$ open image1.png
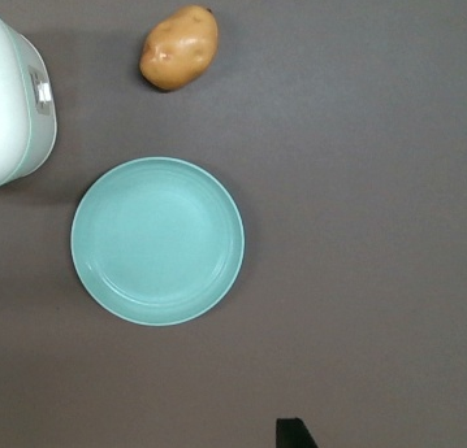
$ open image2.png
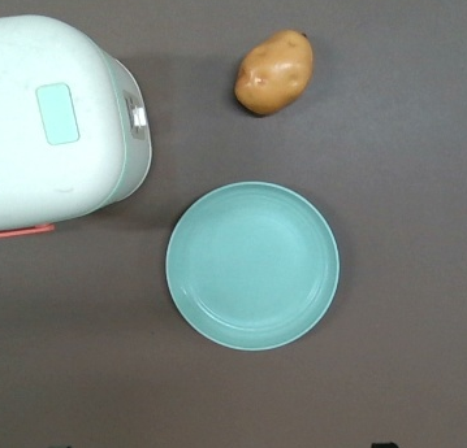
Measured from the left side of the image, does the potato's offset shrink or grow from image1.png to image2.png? grow
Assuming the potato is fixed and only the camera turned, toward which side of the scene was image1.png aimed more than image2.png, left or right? right
